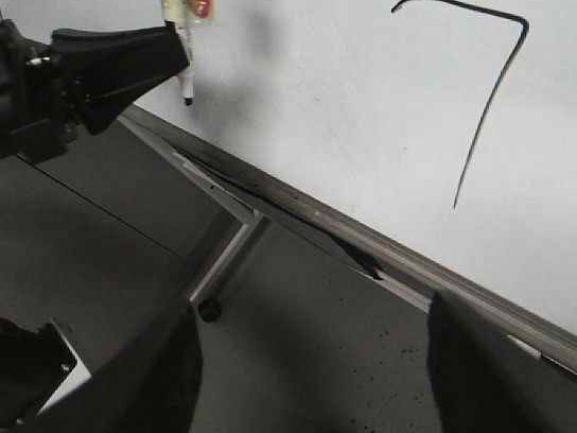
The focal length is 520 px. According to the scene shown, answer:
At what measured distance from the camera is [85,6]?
569mm

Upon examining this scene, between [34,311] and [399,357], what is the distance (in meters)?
0.834

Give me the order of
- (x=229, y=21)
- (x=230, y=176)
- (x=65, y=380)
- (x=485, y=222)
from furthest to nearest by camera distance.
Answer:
(x=65, y=380) > (x=230, y=176) > (x=229, y=21) > (x=485, y=222)

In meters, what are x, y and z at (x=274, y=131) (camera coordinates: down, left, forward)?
(-0.067, 0.011, 0.405)

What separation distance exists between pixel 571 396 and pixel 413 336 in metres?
1.199

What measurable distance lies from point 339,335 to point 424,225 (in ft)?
3.354

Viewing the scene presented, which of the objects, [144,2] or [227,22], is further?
[144,2]

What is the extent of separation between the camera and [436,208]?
12.28 inches

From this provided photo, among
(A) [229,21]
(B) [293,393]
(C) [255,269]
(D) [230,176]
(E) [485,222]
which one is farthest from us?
(C) [255,269]

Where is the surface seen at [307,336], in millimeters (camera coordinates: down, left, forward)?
(307, -48, 1344)

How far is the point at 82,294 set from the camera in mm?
1280

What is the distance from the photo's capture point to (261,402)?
1322 millimetres

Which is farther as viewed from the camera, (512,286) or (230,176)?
(230,176)

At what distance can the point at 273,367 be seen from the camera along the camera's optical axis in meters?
1.350

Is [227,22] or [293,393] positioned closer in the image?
[227,22]

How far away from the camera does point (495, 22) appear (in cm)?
24.4

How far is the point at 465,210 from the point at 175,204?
1.113 meters

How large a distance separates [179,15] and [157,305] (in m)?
1.263

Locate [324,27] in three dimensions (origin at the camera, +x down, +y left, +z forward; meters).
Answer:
(-0.121, -0.023, 0.326)

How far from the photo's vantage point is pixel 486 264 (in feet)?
0.984

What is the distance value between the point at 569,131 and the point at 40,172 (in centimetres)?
104.9

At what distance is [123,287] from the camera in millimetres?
1356

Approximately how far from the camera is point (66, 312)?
127.3 centimetres
